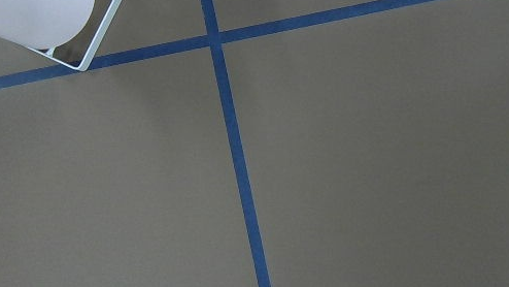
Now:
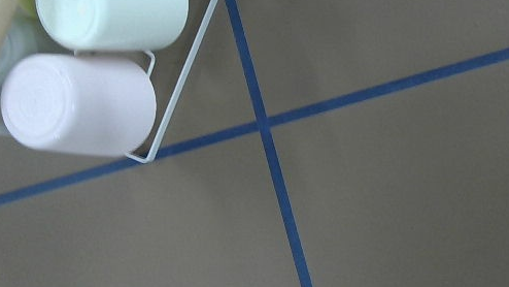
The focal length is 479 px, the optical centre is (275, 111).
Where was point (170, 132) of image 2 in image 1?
[108, 40]
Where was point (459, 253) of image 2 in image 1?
[406, 186]
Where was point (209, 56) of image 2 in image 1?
out of view
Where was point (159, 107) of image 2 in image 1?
[97, 8]
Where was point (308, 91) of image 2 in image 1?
[265, 8]
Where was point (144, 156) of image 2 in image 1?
[77, 64]
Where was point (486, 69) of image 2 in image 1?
[451, 1]
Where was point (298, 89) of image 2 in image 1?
[254, 5]
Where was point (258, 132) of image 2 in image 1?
[208, 47]
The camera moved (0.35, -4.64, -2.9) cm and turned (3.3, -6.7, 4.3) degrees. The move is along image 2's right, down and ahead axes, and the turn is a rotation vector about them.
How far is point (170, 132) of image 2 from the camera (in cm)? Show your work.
Same point in image 1: (108, 40)
Lens distortion: small
Without the rotation = (108, 40) rotated by (-3.3, 6.7, -4.3) degrees = (166, 80)
Disparity in y = 80 - 132 = -52 px
Pixels from centre = 80 - 111 = -31 px
Depth = (focal length × move down - pixels from centre × move ahead) / disparity = (479 × (-4.64) - (-31) × (-2.9)) / (-52) = (-2222.56 - 89.9) / (-52) = -2312.46 / (-52) = 44.5 cm
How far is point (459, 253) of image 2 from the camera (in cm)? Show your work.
Same point in image 1: (406, 186)
Lens distortion: small
Without the rotation = (406, 186) rotated by (-3.3, 6.7, -4.3) degrees = (477, 205)
Disparity in y = 205 - 253 = -48 px
Pixels from centre = 205 - 111 = 94 px
Depth = (focal length × move down - pixels from centre × move ahead) / disparity = (479 × (-4.64) - 94 × (-2.9)) / (-48) = (-2222.56 - (-272.6)) / (-48) = -1949.96 / (-48) = 40.6 cm
